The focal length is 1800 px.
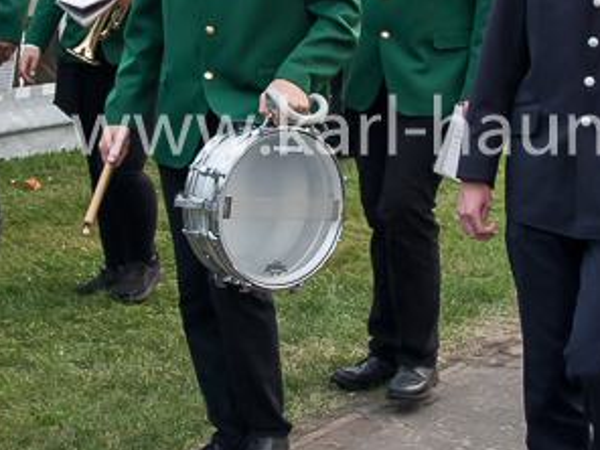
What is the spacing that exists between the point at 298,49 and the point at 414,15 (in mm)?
1107

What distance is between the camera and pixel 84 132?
25.1ft

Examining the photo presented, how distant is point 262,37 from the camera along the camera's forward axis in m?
5.06

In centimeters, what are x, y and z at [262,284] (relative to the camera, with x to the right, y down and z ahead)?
(-10, 16, 490)

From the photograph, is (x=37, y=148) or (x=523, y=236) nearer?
(x=523, y=236)

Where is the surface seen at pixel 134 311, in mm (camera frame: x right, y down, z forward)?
(-644, 335, 7137)

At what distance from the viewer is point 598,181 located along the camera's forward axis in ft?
14.4

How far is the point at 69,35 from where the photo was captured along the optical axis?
7216mm

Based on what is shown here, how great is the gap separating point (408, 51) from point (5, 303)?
6.92 ft

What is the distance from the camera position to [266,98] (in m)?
4.88

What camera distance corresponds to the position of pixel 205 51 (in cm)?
507

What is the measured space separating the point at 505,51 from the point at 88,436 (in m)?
1.92

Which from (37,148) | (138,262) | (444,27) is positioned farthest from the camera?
(37,148)

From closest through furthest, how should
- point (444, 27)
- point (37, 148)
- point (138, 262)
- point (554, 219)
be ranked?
point (554, 219)
point (444, 27)
point (138, 262)
point (37, 148)

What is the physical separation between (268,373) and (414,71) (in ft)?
4.29

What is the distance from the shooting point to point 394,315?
6.21 meters

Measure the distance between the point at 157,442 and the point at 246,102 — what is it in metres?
1.19

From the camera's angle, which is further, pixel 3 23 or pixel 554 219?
pixel 3 23

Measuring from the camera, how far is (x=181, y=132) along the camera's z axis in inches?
201

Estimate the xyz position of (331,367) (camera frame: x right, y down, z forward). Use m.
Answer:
(0.11, 0.51, 6.47)

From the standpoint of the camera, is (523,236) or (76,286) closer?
(523,236)

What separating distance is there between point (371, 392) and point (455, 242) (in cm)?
221

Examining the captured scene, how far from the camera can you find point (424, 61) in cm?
603
